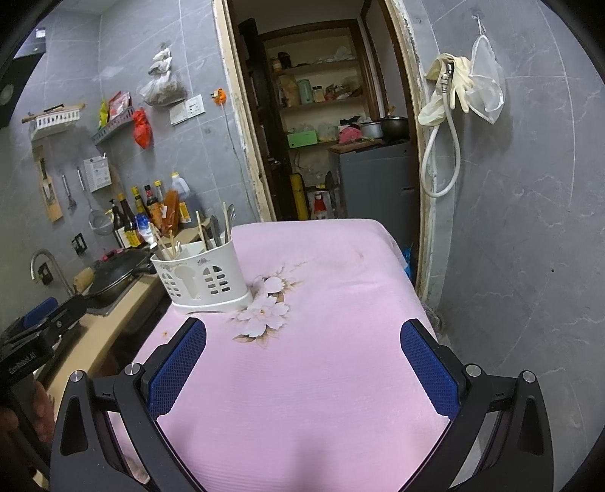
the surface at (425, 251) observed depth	101 centimeters
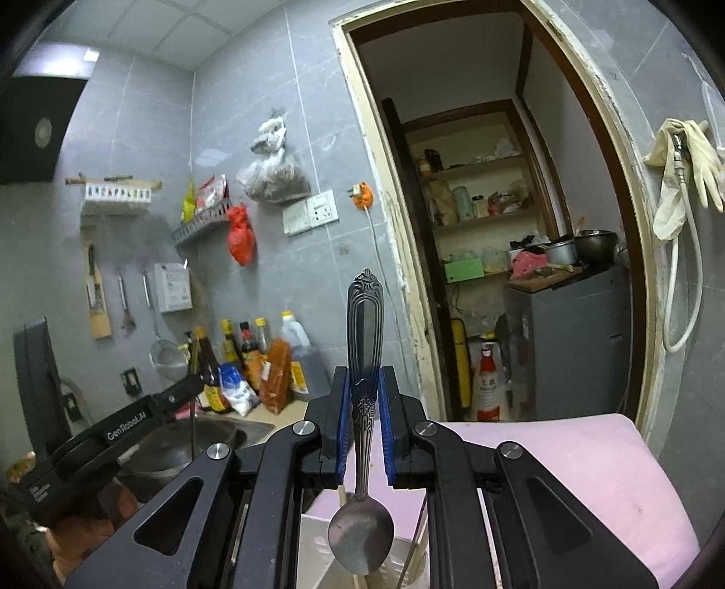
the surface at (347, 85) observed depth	64 centimeters
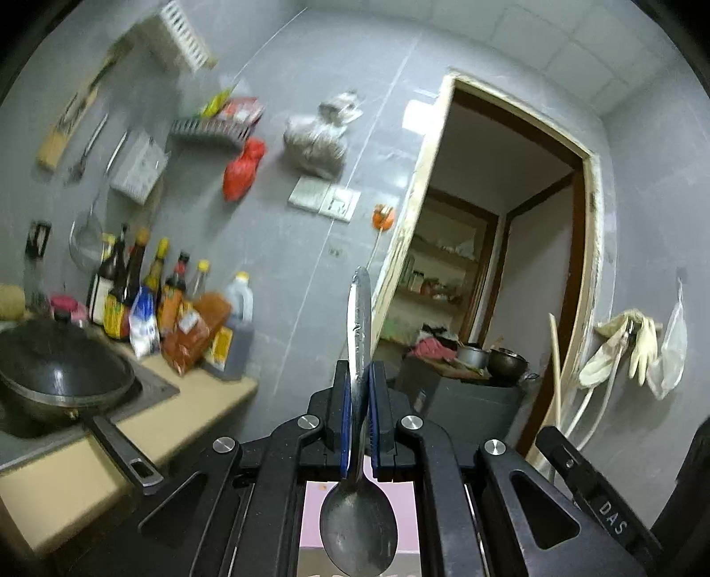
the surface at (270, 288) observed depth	66 centimeters
